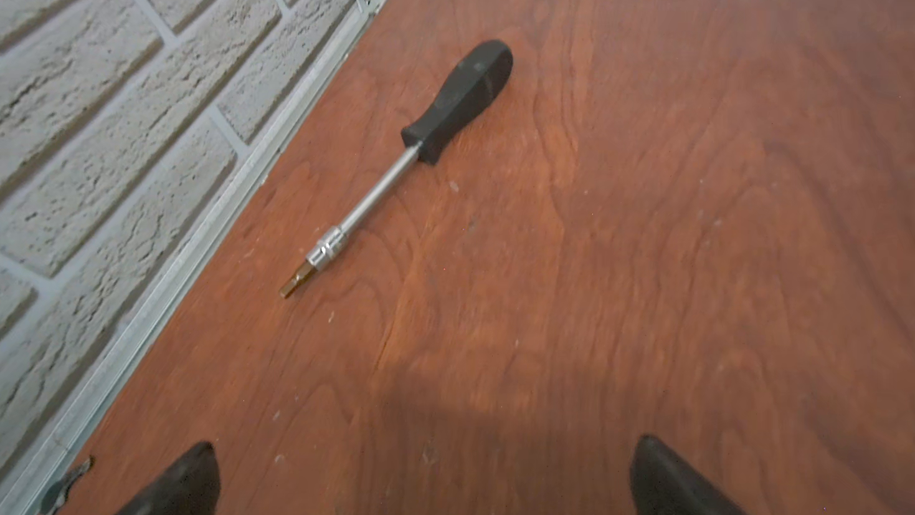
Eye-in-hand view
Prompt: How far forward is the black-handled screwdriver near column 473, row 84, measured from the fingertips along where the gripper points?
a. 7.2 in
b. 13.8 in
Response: a

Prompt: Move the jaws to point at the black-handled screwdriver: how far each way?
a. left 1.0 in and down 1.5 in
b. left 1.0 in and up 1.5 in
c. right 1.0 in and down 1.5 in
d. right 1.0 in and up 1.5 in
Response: d

